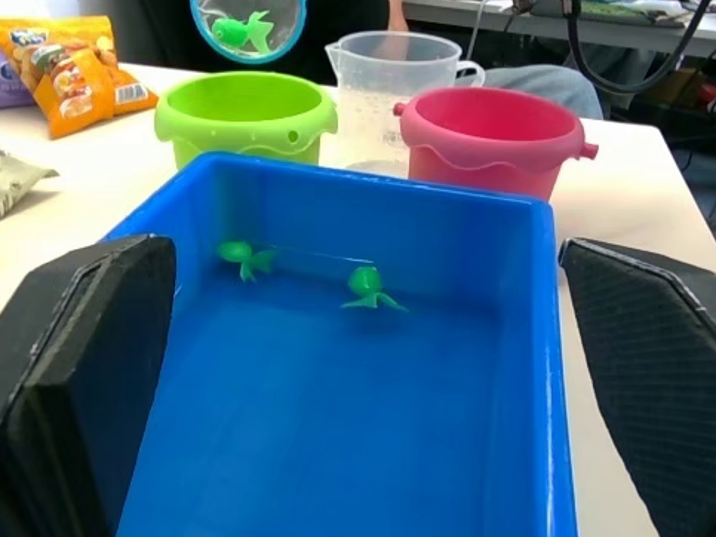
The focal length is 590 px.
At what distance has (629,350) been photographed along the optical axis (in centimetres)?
7.9

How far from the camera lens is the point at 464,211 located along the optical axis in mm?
298

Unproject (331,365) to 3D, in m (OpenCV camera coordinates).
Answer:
(-0.013, 0.046, 0.274)

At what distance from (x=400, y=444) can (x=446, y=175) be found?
169 mm

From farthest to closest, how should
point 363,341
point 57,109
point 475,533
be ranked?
point 57,109, point 363,341, point 475,533

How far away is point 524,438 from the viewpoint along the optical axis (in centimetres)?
18.0

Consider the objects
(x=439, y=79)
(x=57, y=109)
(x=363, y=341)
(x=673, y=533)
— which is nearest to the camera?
(x=673, y=533)

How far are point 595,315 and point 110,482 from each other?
72mm

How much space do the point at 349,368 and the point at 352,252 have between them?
2.98 inches

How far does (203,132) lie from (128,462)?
0.280m

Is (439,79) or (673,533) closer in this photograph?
(673,533)

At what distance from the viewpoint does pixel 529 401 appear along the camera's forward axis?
182 millimetres

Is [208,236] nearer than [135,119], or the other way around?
[208,236]

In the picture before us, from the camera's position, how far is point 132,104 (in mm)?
584

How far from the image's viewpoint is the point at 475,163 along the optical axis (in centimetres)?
33.3

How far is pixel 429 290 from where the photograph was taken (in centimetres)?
32.0

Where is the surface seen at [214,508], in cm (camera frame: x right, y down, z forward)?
(-5.2, 8.7, 20.6)

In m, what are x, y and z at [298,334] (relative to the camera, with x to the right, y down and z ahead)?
(-0.030, 0.033, 0.293)

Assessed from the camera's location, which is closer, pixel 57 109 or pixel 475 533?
pixel 475 533

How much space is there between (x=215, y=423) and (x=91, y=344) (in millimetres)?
191

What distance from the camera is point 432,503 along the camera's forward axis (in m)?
0.212

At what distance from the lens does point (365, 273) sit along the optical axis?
31.9 centimetres

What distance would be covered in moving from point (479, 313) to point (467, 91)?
0.581 ft
